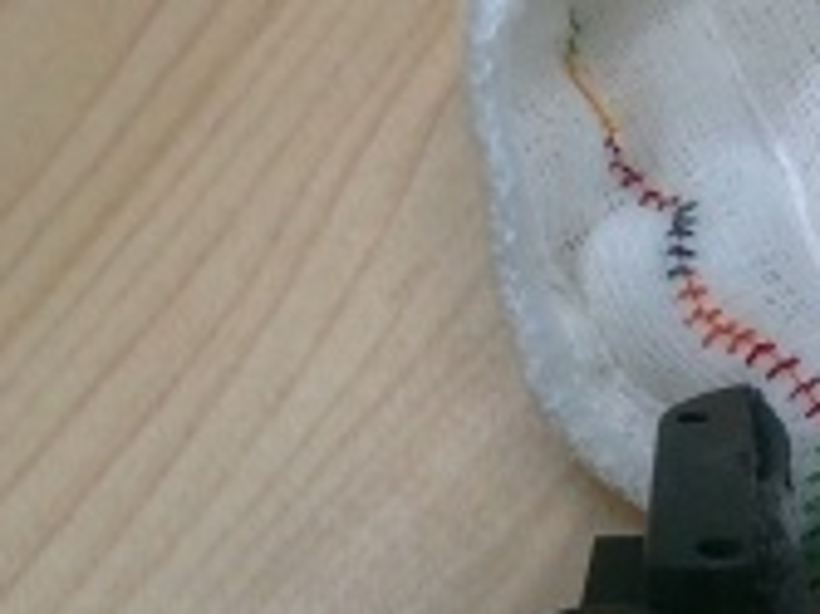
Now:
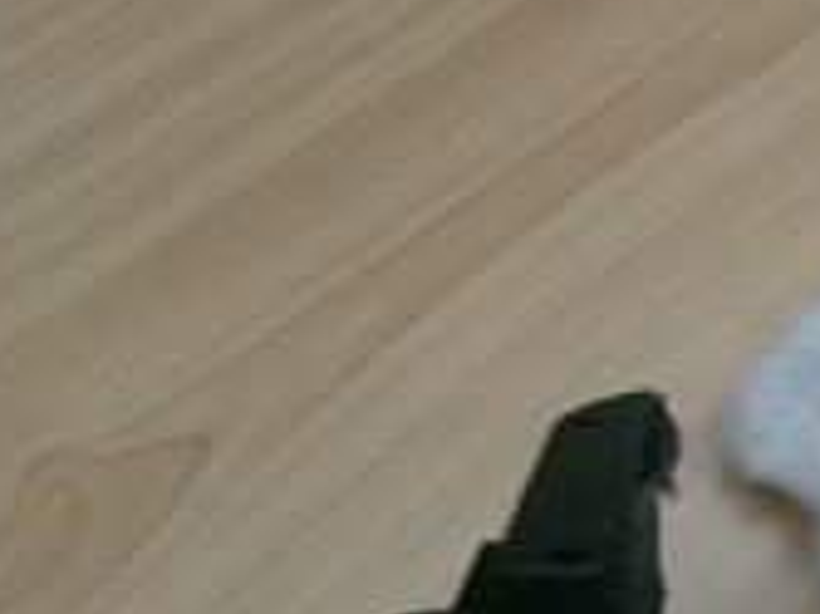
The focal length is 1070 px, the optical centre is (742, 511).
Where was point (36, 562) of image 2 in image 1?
out of view
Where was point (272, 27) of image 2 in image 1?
out of view
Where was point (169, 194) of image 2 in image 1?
out of view
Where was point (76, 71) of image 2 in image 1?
out of view
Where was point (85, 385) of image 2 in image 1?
out of view
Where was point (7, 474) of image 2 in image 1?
out of view
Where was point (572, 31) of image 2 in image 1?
out of view
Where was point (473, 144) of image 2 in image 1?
out of view
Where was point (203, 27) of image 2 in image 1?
out of view
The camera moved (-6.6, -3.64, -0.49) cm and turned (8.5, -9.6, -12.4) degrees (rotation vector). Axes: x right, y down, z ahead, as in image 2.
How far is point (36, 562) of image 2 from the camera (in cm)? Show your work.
In image 1: out of view, so can't triangulate
Estimated depth: about 15.5 cm
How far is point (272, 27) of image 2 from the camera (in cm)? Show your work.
In image 1: out of view, so can't triangulate
Estimated depth: about 20.5 cm
